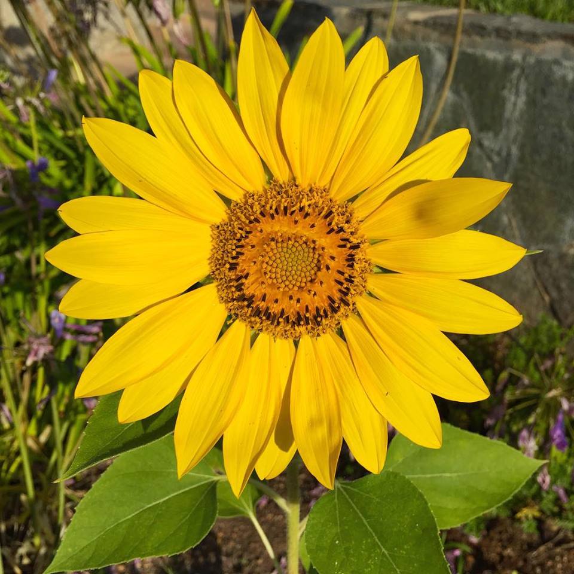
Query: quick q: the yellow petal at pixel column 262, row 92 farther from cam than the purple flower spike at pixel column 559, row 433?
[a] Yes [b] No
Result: [b] No
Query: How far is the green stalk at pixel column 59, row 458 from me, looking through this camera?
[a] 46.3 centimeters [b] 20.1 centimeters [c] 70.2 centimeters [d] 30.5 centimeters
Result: [a] 46.3 centimeters
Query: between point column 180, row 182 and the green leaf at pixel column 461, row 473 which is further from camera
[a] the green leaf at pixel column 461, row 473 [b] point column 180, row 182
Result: [a] the green leaf at pixel column 461, row 473
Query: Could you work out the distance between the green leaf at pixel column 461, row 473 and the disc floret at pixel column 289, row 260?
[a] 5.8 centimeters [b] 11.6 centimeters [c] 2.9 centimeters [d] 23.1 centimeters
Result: [b] 11.6 centimeters
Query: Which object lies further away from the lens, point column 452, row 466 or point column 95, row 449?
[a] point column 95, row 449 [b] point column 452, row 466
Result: [b] point column 452, row 466
